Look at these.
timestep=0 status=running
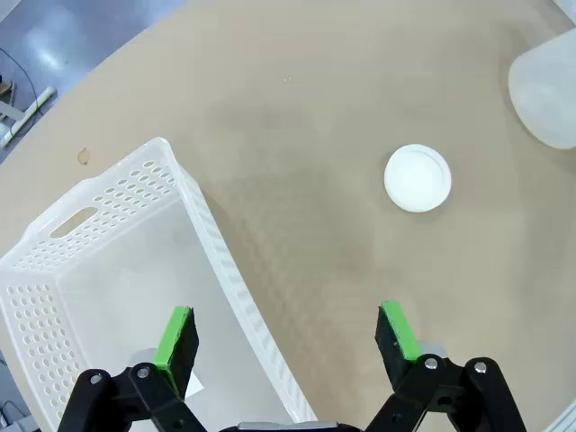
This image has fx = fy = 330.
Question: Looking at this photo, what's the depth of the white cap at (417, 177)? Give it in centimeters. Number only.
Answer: 24.2

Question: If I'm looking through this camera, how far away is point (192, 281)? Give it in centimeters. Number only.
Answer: 25.2

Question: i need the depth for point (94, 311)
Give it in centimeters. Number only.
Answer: 25.9

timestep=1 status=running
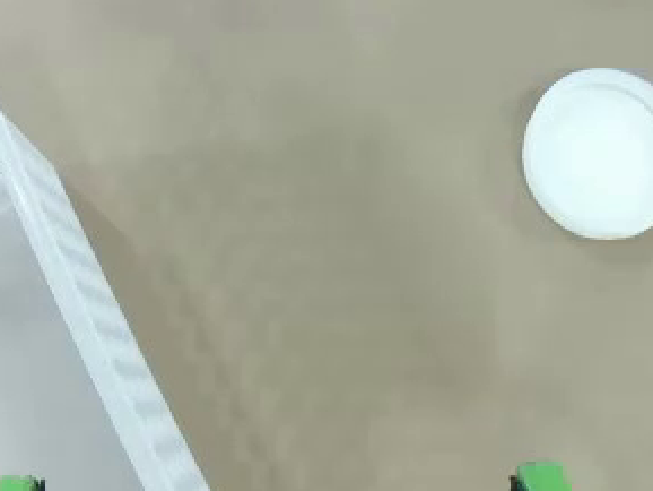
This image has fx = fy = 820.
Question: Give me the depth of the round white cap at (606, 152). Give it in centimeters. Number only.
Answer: 24.8

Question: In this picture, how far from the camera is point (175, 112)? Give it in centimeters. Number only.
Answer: 26.2

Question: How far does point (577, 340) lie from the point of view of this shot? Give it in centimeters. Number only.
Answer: 24.6

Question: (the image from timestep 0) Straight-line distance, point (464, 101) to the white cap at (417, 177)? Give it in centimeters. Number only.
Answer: 9.7

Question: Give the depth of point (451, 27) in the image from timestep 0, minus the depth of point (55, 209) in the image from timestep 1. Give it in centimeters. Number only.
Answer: 3.6

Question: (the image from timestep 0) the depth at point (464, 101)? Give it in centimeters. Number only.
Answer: 25.2

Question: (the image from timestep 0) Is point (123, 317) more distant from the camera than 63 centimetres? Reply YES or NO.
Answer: NO

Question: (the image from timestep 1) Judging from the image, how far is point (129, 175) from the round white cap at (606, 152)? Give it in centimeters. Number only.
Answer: 15.3

